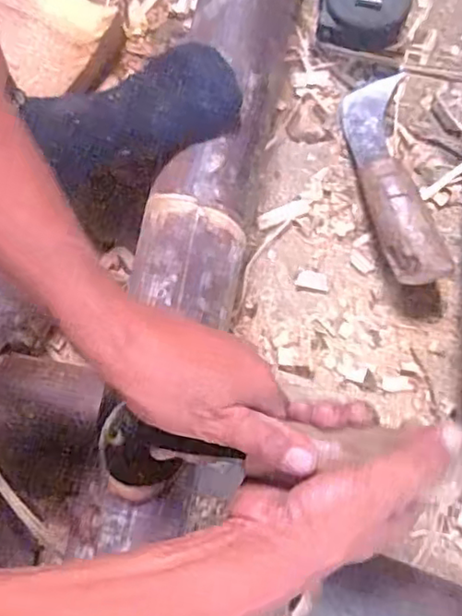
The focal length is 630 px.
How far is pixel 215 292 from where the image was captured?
441 millimetres

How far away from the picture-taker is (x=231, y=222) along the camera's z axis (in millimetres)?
454

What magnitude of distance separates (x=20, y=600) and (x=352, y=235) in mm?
389

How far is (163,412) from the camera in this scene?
339 millimetres

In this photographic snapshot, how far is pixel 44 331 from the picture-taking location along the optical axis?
20.53 inches

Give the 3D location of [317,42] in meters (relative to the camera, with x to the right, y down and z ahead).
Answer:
(0.079, -0.245, 0.573)

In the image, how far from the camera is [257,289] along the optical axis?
0.549 meters

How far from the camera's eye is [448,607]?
443 millimetres

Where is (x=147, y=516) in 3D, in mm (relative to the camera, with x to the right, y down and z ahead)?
(-55, 135, 408)

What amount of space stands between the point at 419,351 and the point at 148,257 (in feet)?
0.821

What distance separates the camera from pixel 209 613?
0.311 meters

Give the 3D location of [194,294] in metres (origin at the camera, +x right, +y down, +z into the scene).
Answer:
(-0.026, -0.010, 0.431)

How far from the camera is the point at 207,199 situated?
0.446 m

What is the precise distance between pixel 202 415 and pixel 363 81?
37.9 cm

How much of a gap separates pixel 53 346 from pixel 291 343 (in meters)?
0.203

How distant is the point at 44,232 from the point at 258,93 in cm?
24.3

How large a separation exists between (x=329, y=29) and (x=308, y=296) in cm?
23.8

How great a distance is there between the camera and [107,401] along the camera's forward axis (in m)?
0.434
